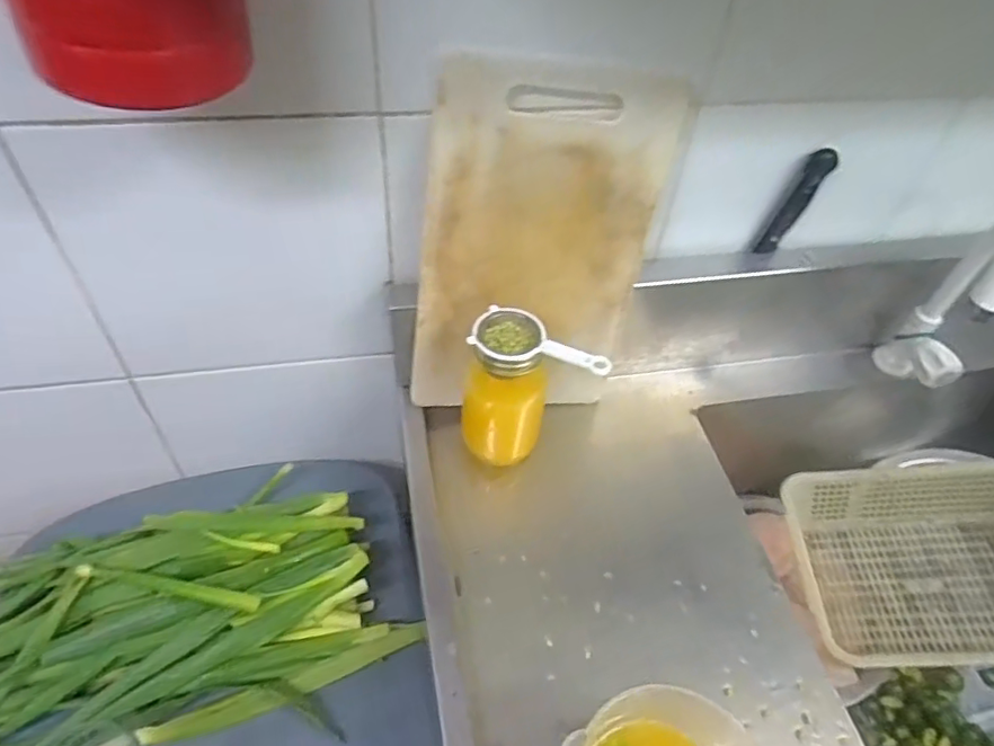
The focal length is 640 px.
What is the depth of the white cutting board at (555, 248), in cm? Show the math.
Edges: (455, 54), (455, 406)
Physical span ≈ 35.9 cm
Apparent span = 406 − 54 = 352 px
Distance = focal length × physical span ÷ apparent span = 640 × 35.9 ÷ 352 = 65.3 cm
